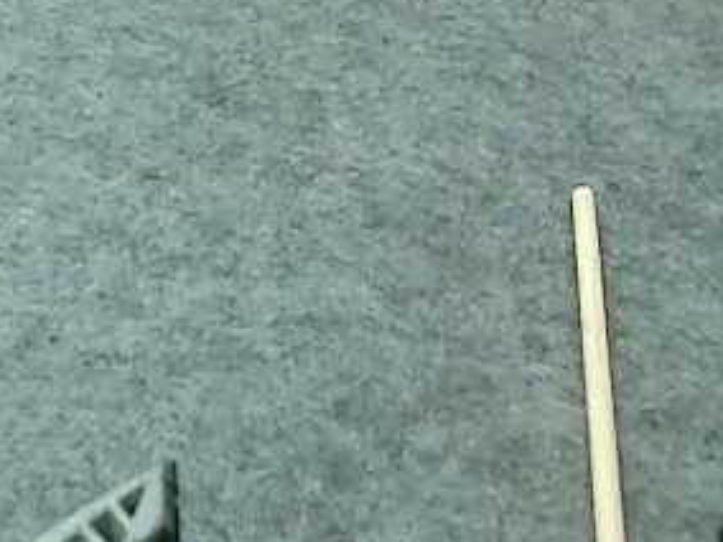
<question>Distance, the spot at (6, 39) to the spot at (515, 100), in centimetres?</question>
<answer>14.5</answer>
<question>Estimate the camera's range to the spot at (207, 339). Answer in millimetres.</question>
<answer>254</answer>
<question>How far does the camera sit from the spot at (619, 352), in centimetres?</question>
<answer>27.1</answer>
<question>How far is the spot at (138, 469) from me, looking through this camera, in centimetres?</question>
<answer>22.8</answer>
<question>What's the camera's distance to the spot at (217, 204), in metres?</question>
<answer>0.285</answer>
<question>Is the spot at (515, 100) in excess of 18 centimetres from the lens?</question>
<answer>Yep</answer>
